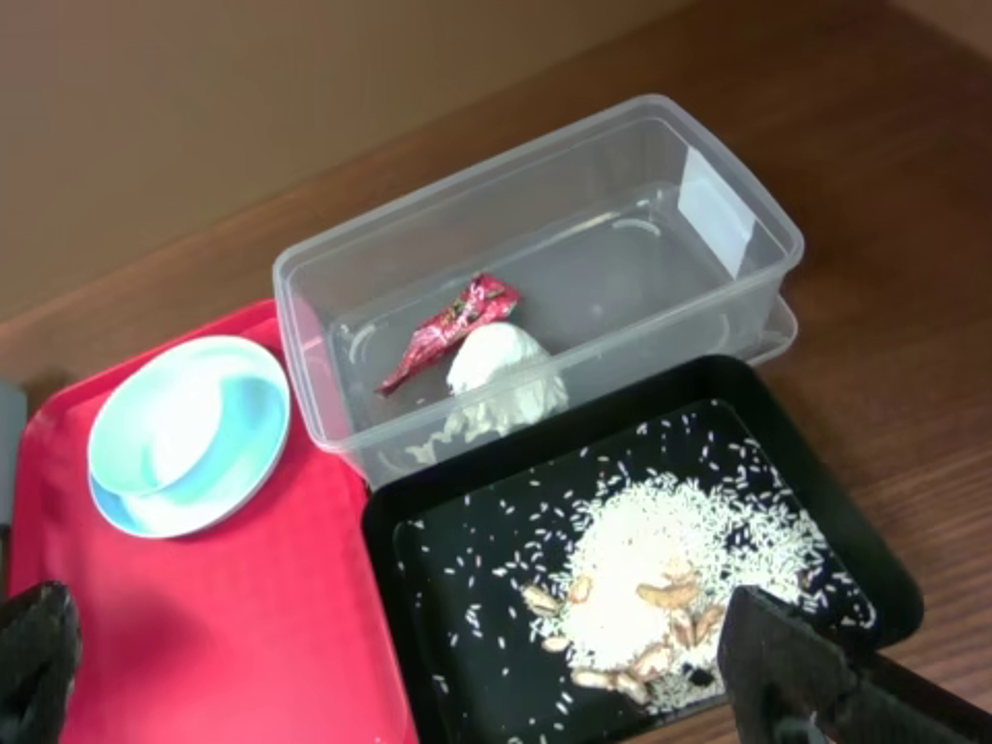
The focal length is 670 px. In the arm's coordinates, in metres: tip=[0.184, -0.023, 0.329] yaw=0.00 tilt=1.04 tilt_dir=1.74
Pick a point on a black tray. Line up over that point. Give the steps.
Black tray: at (494, 703)
Going straight down, the gripper lands: below the picture
Offset right in the picture: about -0.037 m
Offset up in the picture: about 0.030 m
Picture right, in the arm's axes = (cos(yaw), sin(yaw)) = (cos(0.00), sin(0.00)) = (1.000, 0.000)
Picture up, in the arm's axes = (-sin(yaw), cos(yaw)) = (0.000, 1.000)
Move = offset right * picture right + offset up * picture up = -0.037 * (1.000, 0.000) + 0.030 * (0.000, 1.000) = (-0.037, 0.030) m
Target = tip + move = (0.184, -0.023) + (-0.037, 0.030) = (0.147, 0.007) m
Length of the move = sqrt((-0.037)^2 + 0.030^2) = 0.048 m
Lined up to begin with (within 0.02 m)? 0.048 >= 0.02, so no
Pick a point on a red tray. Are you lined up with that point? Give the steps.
Red tray: at (236, 641)
Going straight down, the gripper lands: below the picture
Offset right in the picture: about -0.212 m
Offset up in the picture: about 0.074 m
Picture right, in the arm's axes = (cos(yaw), sin(yaw)) = (cos(0.00), sin(0.00)) = (1.000, 0.000)
Picture up, in the arm's axes = (-sin(yaw), cos(yaw)) = (0.000, 1.000)
Move = offset right * picture right + offset up * picture up = -0.212 * (1.000, 0.000) + 0.074 * (0.000, 1.000) = (-0.212, 0.074) m
Target = tip + move = (0.184, -0.023) + (-0.212, 0.074) = (-0.028, 0.051) m
Length of the move = sqrt((-0.212)^2 + 0.074^2) = 0.225 m
Lined up (within 0.02 m)? 0.225 >= 0.02, so no
